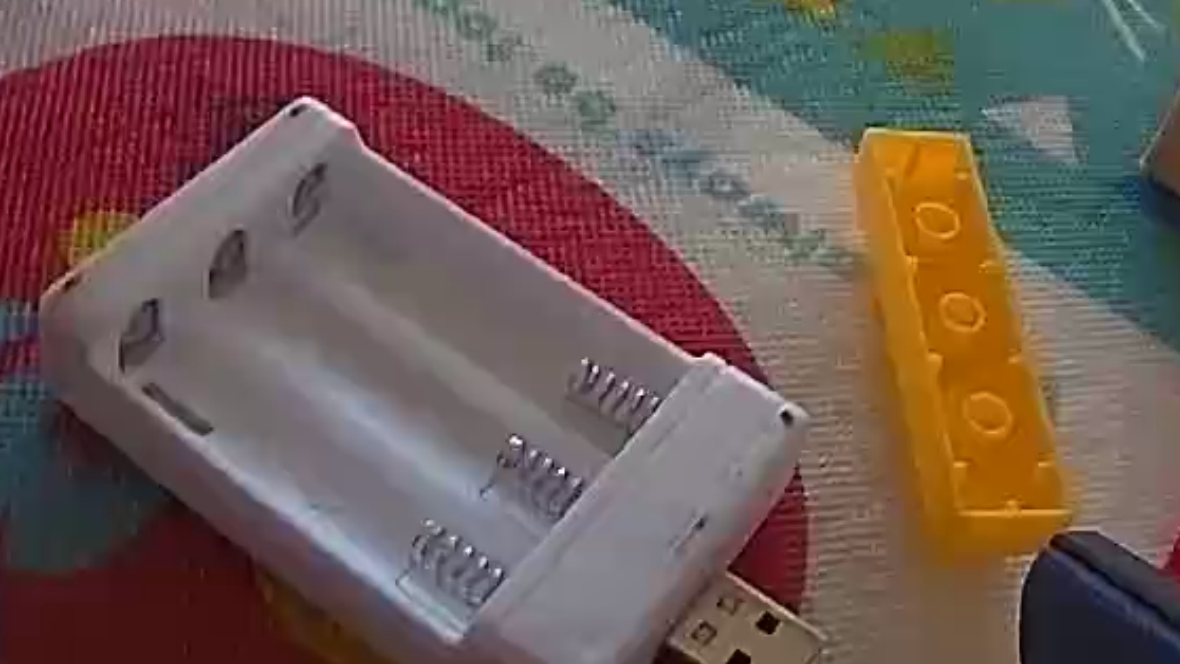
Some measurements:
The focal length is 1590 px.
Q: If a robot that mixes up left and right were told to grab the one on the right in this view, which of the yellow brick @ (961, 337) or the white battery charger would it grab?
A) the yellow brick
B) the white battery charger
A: B
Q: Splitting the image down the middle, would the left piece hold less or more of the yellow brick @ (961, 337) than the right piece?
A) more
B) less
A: B
